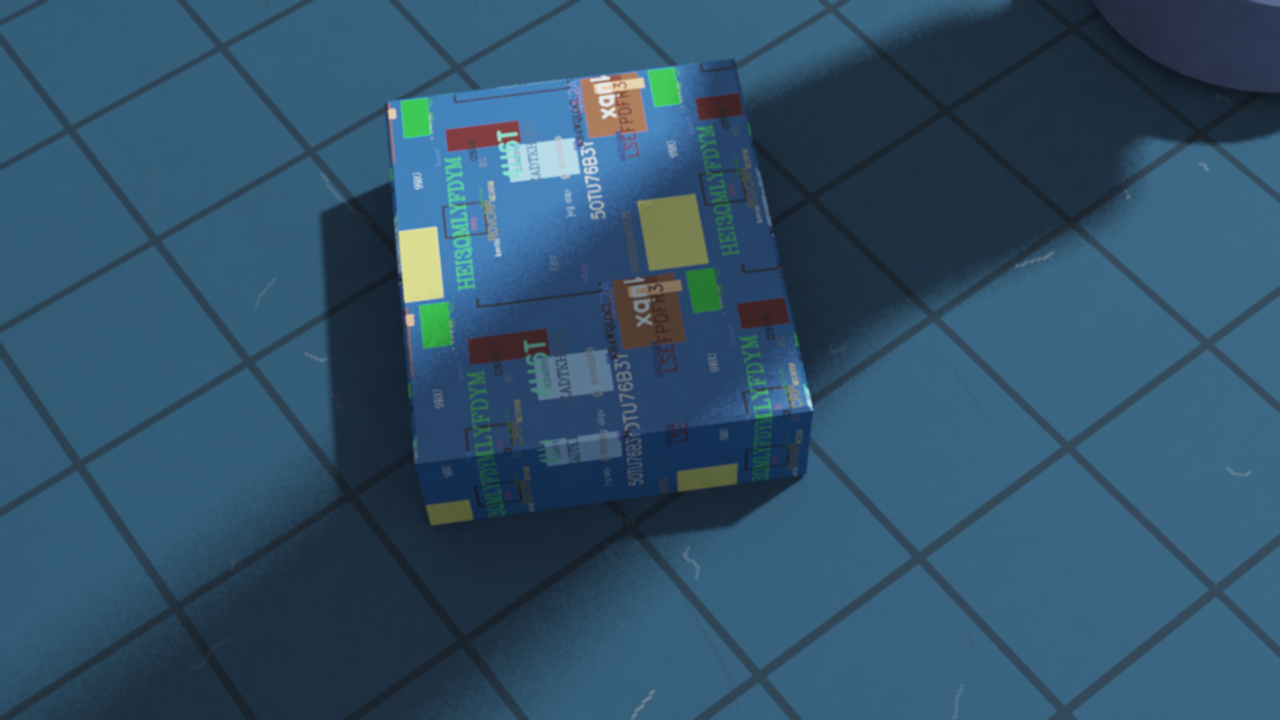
### The box at pixel <591, 293> is how far from the camera?
a: 35.6 centimeters
b: 17.4 centimeters
a

### What depth does the camera see point <818, 446> at?
a: 24.5 centimeters
b: 36.7 centimeters
b

### Estimate how far from the lens point <985, 262> is.
a: 124.1 centimeters
b: 57.4 centimeters
c: 39.0 centimeters
d: 84.4 centimeters
c

